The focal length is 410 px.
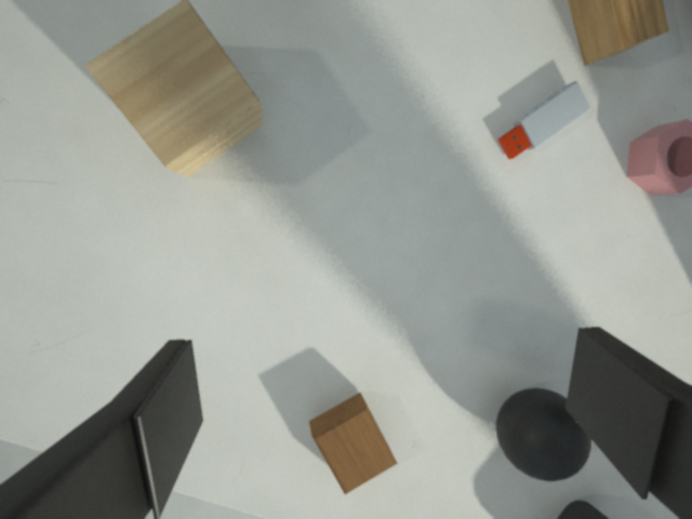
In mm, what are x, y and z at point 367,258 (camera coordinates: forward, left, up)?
(202, -10, 0)

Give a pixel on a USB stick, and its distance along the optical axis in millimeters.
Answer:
(545, 120), 203 millimeters

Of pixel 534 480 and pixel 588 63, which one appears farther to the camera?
pixel 534 480

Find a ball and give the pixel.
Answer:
(542, 435)

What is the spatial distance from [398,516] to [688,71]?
0.933 ft

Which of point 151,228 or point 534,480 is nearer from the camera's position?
point 151,228

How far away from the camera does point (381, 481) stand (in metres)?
0.217

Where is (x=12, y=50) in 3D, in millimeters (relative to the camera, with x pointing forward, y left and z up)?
(166, 133, 84)

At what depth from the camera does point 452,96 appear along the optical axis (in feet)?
0.658

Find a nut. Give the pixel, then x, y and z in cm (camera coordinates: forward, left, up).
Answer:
(653, 159), at (20.7, -15.4, 5.0)

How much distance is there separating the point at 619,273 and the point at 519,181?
0.263ft

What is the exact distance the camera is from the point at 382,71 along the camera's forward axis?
7.60 inches

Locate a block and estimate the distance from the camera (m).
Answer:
(351, 443), 0.193 m

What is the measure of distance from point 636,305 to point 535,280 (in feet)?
0.216

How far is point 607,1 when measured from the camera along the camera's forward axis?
18.7cm

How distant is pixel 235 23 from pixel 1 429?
0.670 feet

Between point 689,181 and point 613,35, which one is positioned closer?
point 613,35

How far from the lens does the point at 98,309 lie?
0.598 ft

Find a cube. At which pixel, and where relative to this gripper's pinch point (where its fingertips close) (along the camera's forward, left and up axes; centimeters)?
(178,90), offset (4.0, 6.7, 8.6)

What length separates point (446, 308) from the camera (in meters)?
0.212

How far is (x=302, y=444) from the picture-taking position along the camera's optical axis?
207 mm

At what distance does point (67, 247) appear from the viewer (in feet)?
0.582
